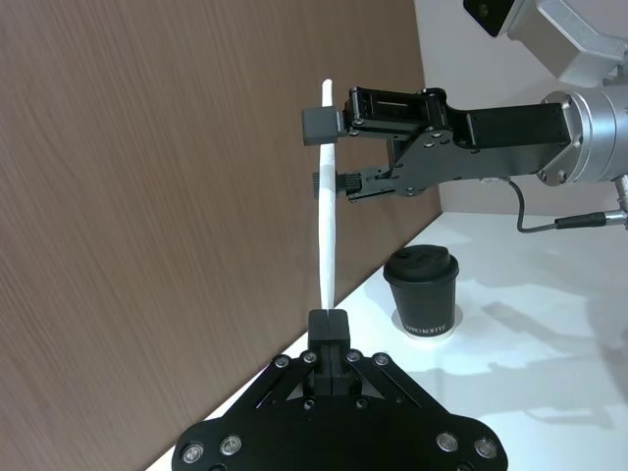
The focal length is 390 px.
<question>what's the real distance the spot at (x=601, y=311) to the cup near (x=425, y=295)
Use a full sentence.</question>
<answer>A string stretched from the spot at (x=601, y=311) to the cup near (x=425, y=295) would measure 9.0 inches.</answer>
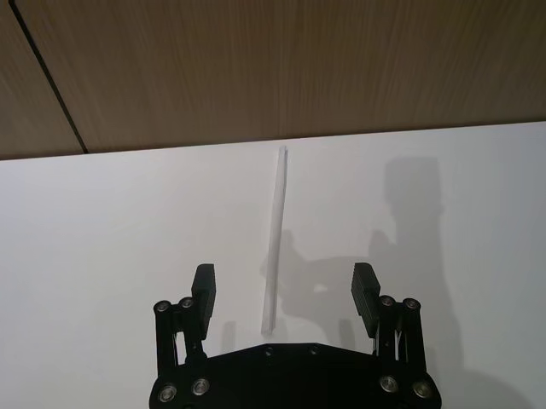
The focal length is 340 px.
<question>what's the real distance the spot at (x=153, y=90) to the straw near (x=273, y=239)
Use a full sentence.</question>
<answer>A string stretched from the spot at (x=153, y=90) to the straw near (x=273, y=239) would measure 7.8 inches.</answer>
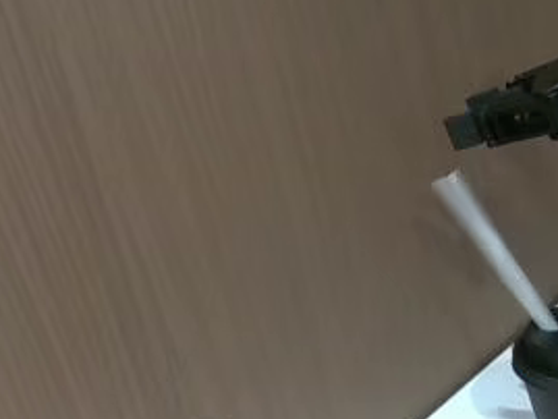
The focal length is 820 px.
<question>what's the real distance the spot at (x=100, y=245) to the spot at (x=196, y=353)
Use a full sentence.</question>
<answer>A string stretched from the spot at (x=100, y=245) to the spot at (x=196, y=353) would measure 3.4 inches.</answer>
